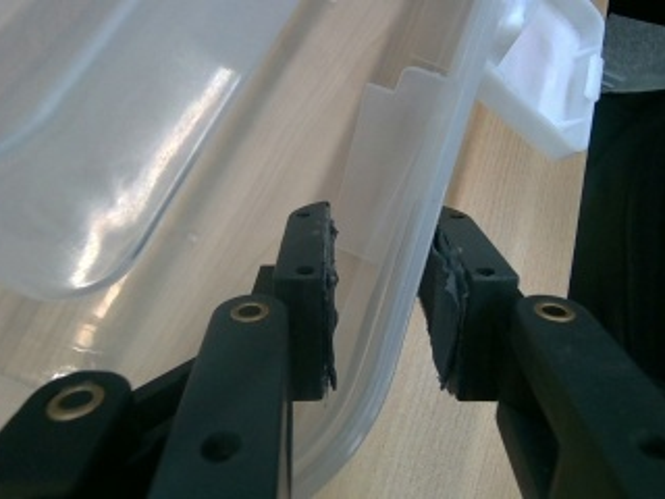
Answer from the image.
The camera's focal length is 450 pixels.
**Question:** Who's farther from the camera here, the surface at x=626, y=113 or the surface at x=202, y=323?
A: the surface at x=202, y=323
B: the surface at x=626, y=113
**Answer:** B

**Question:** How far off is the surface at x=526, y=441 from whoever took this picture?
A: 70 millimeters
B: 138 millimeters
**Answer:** A

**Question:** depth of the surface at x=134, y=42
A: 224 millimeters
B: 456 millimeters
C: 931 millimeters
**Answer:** A

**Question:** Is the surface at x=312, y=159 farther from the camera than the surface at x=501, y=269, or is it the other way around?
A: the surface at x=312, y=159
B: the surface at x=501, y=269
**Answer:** A

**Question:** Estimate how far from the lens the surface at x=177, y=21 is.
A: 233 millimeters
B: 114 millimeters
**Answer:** A

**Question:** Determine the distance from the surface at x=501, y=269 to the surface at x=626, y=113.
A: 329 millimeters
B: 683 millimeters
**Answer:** A

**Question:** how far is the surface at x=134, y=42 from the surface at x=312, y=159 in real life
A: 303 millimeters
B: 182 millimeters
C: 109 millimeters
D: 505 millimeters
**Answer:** C

